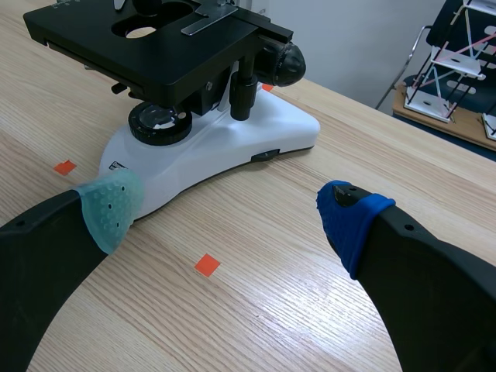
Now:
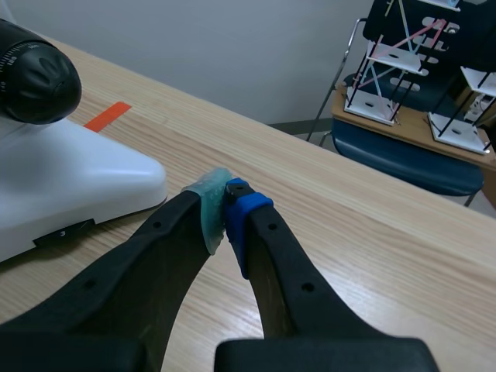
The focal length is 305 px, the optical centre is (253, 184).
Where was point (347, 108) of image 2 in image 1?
[407, 105]
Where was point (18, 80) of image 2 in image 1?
[287, 61]
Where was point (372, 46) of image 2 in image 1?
[437, 51]
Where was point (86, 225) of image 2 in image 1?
[275, 153]
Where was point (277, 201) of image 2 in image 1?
[381, 154]
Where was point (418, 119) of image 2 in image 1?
[472, 119]
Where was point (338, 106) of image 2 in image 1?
[398, 103]
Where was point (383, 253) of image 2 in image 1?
[456, 192]
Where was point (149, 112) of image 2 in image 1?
[285, 91]
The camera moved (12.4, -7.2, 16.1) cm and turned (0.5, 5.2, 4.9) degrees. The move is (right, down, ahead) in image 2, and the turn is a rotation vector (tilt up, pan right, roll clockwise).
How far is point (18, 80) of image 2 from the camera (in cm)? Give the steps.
Same point in image 1: (287, 61)
Lens distortion: small
With the camera's turn undone = (287, 61) rotated by (-0.5, -5.2, -4.9) degrees = (249, 63)
Disparity in x = 249 - 18 = 231 px
Pixels from centre = 249 - 253 = -4 px
Depth = (focal length * move right - pixels from centre * move ahead) / disparity = (305 * 12.4 - (-4) * 16.1) / 231 = (3782 - (-64.4)) / 231 = 3846.4 / 231 = 16.7 cm
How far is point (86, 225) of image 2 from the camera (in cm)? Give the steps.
Same point in image 1: (275, 153)
Lens distortion: small
With the camera's turn undone = (275, 153) rotated by (-0.5, -5.2, -4.9) degrees = (245, 155)
Disparity in x = 245 - 86 = 159 px
Pixels from centre = 245 - 253 = -8 px
Depth = (focal length * move right - pixels from centre * move ahead) / disparity = (305 * 12.4 - (-8) * 16.1) / 159 = (3782 - (-128.8)) / 159 = 3910.8 / 159 = 24.6 cm
